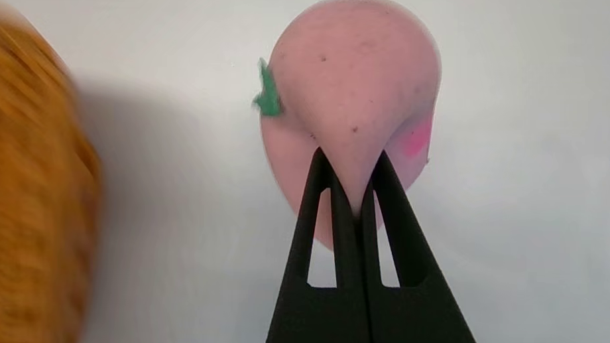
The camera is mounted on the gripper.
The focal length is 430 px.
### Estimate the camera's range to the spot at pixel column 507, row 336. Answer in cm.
28.3 cm

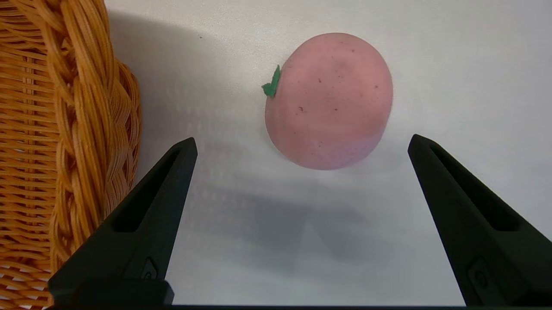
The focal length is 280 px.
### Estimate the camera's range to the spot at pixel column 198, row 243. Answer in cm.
24.3 cm

